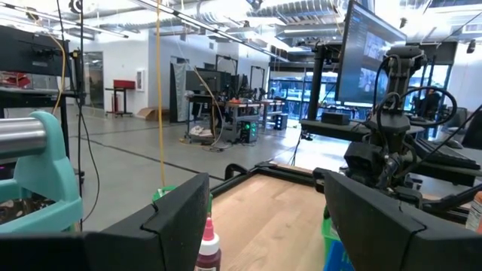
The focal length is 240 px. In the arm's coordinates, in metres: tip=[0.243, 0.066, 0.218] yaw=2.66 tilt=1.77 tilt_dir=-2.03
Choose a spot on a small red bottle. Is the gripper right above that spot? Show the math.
Small red bottle: pixel (209, 257)
Spot straight below the gripper: below the picture
Error right in the picture ≈ -0.037 m
Error up in the picture ≈ 0.152 m
Picture right, in the arm's axes = (cos(yaw), sin(yaw)) = (cos(2.66), sin(2.66)) = (-0.886, 0.463)
Picture up, in the arm's axes = (-sin(yaw), cos(yaw)) = (-0.463, -0.886)
Move = error right * picture right + error up * picture up = -0.037 * (-0.886, 0.463) + 0.152 * (-0.463, -0.886) = (-0.038, -0.152) m
Goal = tip + move = (0.243, 0.066) + (-0.038, -0.152) = (0.205, -0.086) m
Distance to move = sqrt((-0.038)^2 + (-0.152)^2) = 0.157 m
Lined up (within 0.02 m)? 0.157 >= 0.02, so no
